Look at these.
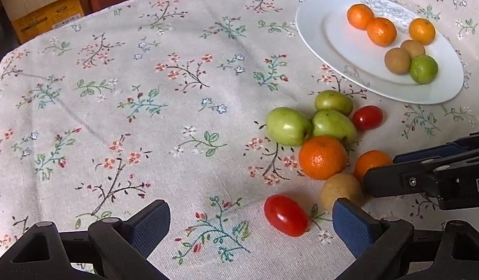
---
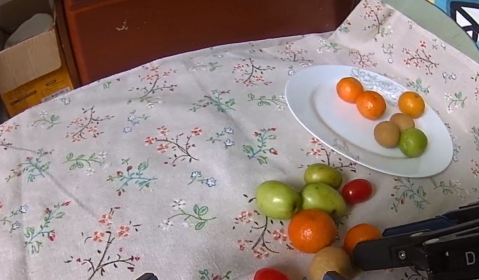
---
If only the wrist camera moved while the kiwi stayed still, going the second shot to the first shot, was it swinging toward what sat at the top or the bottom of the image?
the bottom

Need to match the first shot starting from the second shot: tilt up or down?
down

